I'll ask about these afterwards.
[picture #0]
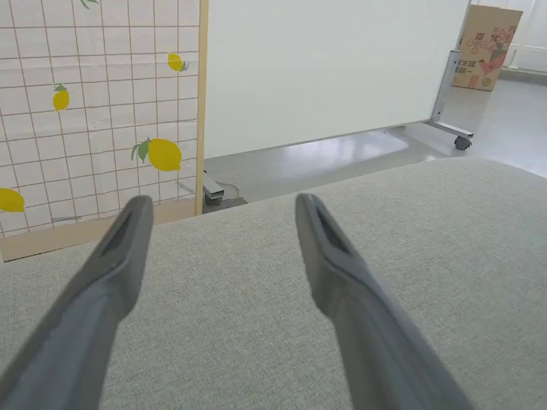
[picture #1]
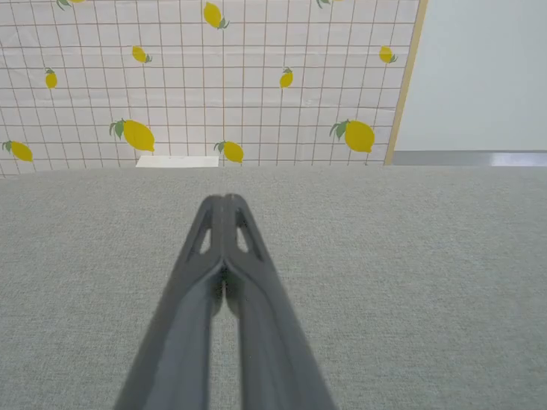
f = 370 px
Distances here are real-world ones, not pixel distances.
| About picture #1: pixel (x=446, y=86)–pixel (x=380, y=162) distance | 35 cm |
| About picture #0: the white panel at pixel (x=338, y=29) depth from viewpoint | 115 cm |
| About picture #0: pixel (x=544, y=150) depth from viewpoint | 180 cm |
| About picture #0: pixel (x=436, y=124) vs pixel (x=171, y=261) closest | Pixel (x=171, y=261) |
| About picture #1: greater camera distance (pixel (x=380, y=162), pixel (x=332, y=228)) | Pixel (x=380, y=162) |
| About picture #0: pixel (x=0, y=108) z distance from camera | 57 cm |
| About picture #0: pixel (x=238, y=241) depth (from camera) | 33 cm |
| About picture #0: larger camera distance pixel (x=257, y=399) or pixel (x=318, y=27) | Pixel (x=318, y=27) |
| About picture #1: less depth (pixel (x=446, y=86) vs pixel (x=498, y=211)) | Pixel (x=498, y=211) |
